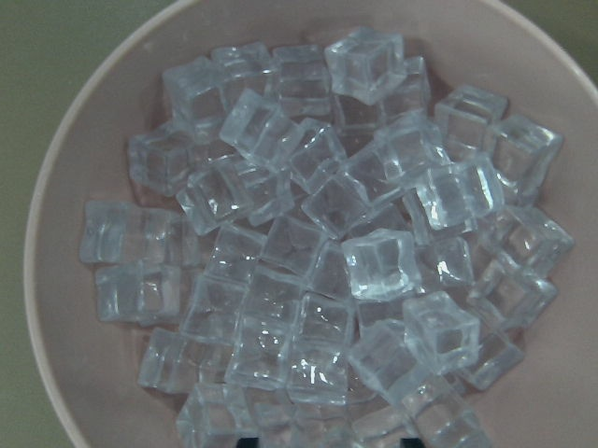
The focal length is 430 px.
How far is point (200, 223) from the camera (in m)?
0.189
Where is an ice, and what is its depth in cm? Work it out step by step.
Position in the image: (366, 64)
Edges: (362, 27), (369, 104)
Span in pixels = √((369 - 362)² + (104 - 27)²) = 77 px
Real span ≈ 3.0 cm
Depth = focal length · real span / span in pixels = 430 · 3.0 / 77 = 16.8 cm
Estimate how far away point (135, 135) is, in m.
0.173
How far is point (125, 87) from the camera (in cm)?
15.2
